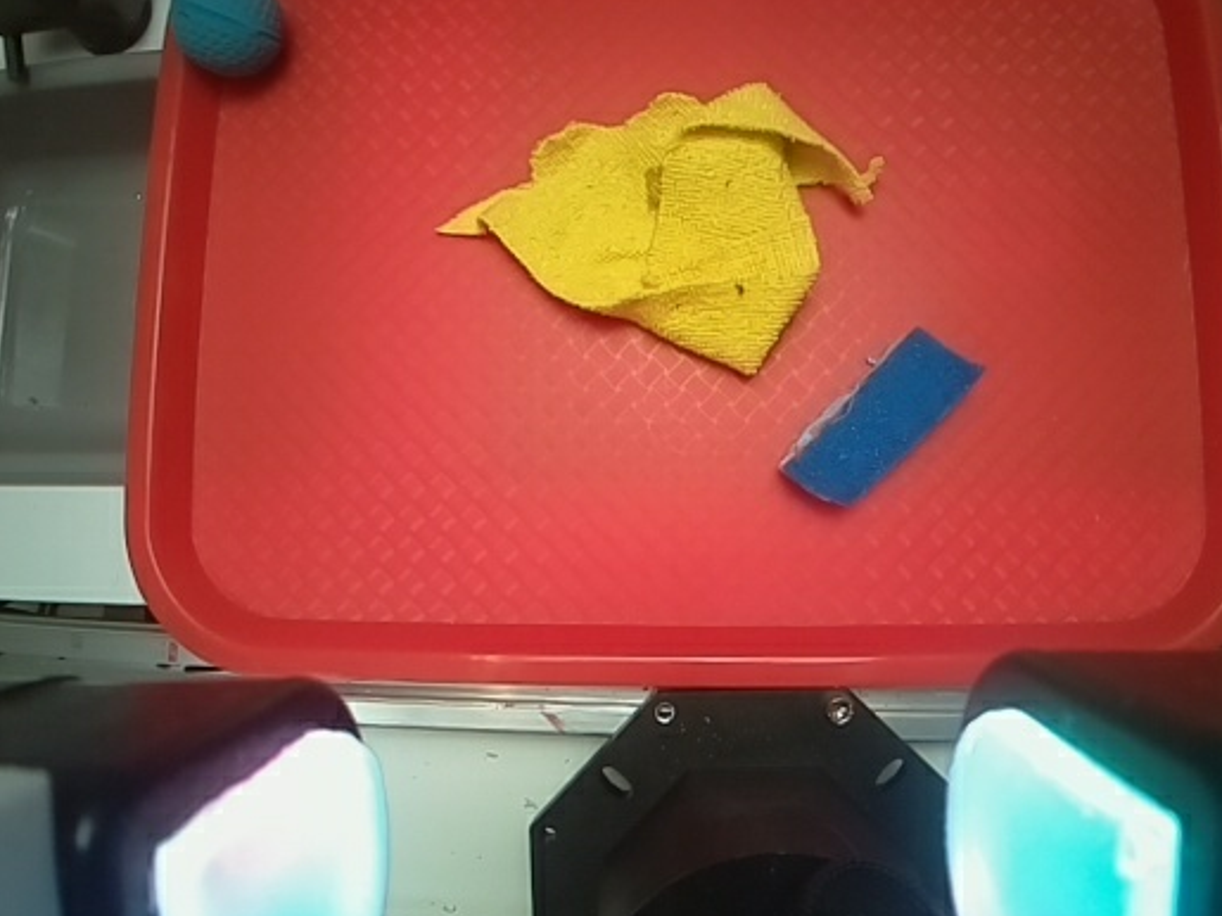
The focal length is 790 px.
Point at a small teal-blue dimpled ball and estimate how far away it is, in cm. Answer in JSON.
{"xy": [231, 20], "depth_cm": 30.1}
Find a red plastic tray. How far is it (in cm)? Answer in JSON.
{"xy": [701, 634], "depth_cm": 29.5}
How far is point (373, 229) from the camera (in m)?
0.316
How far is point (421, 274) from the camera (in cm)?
31.3
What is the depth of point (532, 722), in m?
0.307
